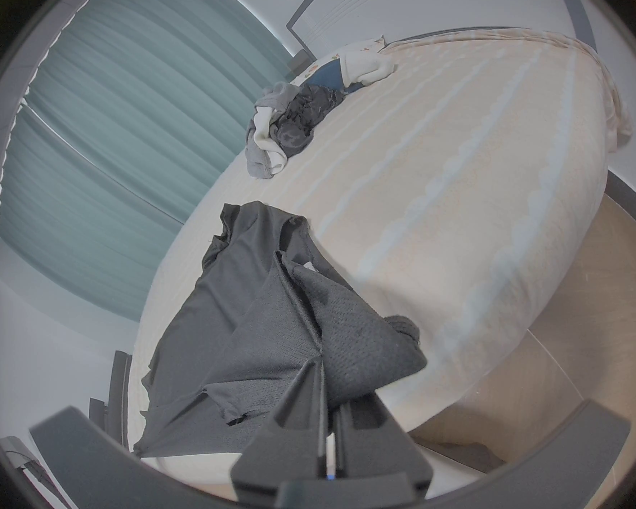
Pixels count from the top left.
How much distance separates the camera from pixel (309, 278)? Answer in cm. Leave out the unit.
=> 12.6
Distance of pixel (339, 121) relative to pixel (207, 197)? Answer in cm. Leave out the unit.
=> 102.0
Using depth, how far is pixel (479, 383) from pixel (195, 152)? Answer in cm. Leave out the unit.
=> 185.2
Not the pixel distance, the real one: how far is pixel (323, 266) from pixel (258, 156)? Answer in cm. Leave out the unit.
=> 33.5
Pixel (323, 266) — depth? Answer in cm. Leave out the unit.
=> 15.8
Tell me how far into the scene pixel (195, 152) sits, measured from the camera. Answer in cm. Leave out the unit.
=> 125.6
